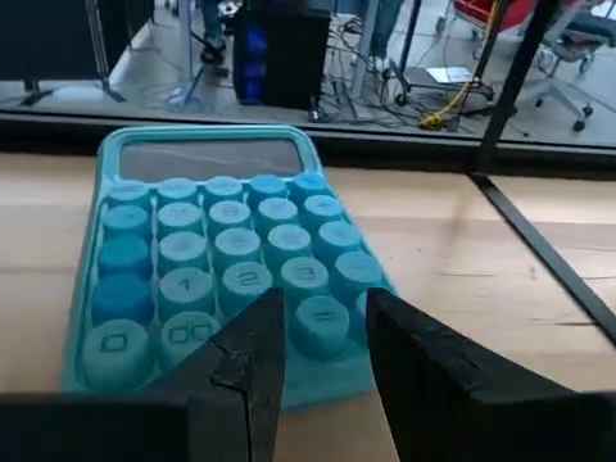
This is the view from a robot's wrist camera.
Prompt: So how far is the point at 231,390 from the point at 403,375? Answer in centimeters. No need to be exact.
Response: 4 centimeters.

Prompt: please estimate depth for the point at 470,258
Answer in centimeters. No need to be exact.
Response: 21 centimeters.

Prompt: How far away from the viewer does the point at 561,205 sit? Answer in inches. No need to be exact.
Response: 10 inches.

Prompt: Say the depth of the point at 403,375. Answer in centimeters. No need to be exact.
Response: 8 centimeters.

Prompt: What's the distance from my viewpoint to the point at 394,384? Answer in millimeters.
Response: 85 millimeters.

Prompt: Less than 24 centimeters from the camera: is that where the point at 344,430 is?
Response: Yes.

